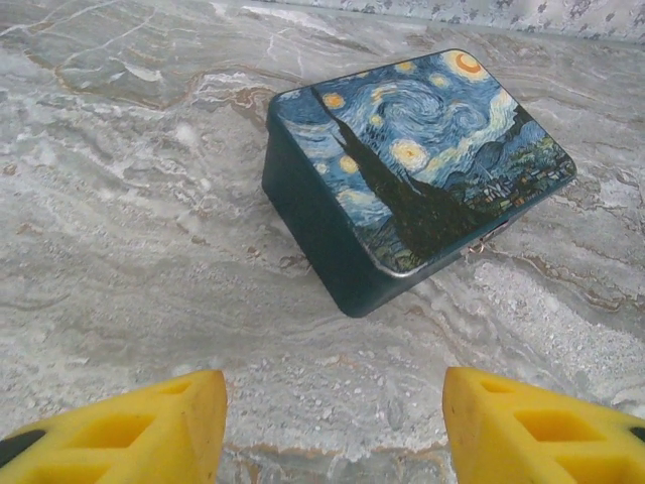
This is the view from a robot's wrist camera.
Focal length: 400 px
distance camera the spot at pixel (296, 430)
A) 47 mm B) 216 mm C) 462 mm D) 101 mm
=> B
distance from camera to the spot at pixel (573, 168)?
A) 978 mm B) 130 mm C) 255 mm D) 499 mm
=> C
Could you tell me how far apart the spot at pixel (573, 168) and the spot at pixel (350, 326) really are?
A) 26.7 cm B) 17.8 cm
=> B
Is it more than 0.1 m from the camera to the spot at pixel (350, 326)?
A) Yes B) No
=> A
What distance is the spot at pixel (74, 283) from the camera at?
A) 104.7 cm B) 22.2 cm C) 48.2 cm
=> B
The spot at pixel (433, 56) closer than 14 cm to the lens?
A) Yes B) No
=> B
